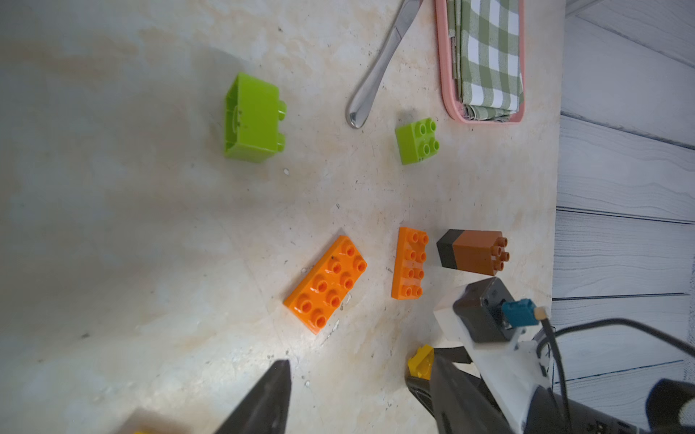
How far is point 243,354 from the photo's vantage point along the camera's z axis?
0.15m

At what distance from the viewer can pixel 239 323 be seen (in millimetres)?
147

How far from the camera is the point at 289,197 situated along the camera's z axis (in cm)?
16.3

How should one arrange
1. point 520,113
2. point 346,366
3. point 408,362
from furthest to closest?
point 520,113
point 408,362
point 346,366

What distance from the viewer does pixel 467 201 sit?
1.025 feet

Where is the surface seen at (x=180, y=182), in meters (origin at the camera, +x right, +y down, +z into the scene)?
(-0.090, -0.023, 0.125)

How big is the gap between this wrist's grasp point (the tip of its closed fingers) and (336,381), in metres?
0.12

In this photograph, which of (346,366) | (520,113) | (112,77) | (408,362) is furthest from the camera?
(520,113)

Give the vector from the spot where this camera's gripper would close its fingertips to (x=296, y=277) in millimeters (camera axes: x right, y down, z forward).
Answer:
(-41, -19, 73)

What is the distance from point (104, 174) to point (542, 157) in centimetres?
63.6

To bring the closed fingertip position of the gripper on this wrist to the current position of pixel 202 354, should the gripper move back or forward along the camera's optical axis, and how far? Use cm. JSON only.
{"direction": "forward", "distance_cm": 4.0}

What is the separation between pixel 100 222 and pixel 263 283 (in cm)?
8.0

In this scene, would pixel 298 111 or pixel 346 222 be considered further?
pixel 346 222

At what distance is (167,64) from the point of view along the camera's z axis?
0.391 feet

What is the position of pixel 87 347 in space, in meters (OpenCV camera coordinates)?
(-0.119, 0.048, 0.107)

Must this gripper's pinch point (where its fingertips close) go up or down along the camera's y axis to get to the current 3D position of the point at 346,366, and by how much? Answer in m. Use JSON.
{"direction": "down", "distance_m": 0.056}

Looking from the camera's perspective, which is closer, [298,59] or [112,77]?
[112,77]

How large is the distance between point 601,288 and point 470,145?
0.53m

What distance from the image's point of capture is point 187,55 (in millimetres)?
124

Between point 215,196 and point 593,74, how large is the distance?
77.7 centimetres

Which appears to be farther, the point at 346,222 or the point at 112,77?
the point at 346,222

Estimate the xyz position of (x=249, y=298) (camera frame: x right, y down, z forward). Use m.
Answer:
(-0.065, 0.040, 0.150)

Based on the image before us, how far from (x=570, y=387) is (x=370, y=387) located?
71.8 cm

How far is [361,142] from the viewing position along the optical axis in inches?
7.82

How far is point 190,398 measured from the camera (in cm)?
13.2

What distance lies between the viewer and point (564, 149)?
57.4cm

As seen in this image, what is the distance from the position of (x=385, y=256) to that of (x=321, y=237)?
71mm
